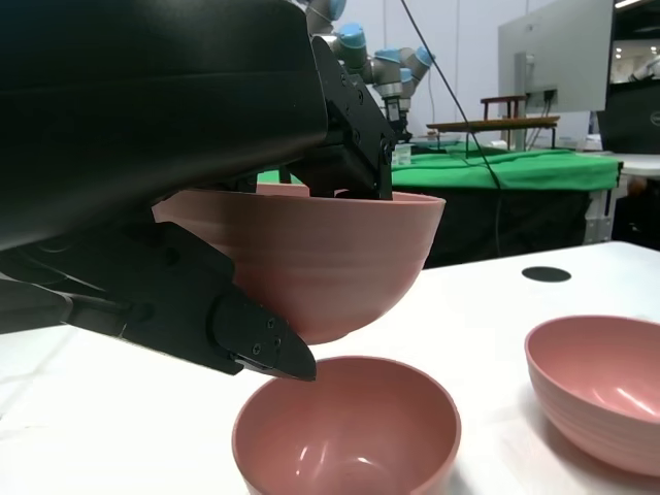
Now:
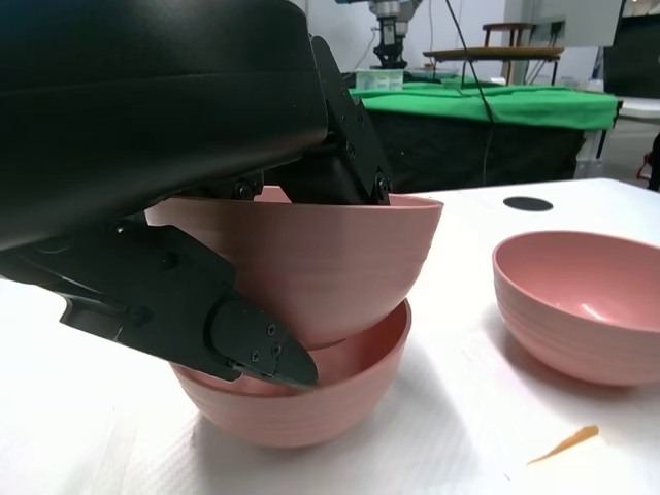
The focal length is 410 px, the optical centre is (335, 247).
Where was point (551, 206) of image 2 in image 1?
[569, 276]
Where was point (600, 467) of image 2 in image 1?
out of view
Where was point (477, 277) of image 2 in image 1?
[508, 358]
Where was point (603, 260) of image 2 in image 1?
[630, 342]
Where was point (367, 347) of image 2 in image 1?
[416, 445]
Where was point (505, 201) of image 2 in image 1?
[524, 272]
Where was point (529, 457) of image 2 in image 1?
out of view
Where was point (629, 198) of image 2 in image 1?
[644, 262]
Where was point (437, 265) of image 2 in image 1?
[467, 346]
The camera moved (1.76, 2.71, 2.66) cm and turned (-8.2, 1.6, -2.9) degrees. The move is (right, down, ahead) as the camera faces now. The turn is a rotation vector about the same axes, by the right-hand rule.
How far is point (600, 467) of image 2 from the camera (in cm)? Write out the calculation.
Match in image 1: out of view, so can't triangulate
Estimated depth: about 18.3 cm
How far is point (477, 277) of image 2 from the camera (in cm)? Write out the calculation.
Match in image 1: (508, 358)
Lens distortion: small
Corrected for the turn = (508, 358) rotated by (8.2, -1.6, 2.9) degrees = (486, 304)
Parallax in y = 304 - 277 = 27 px
Pixels from centre = 304 - 247 = 57 px
Depth = (focal length * move down - pixels from centre * move ahead) / parallax = (410 * 2.71 - 57 * 2.66) / 27 = (1111.1 - 151.62) / 27 = 959.48 / 27 = 35.5 cm
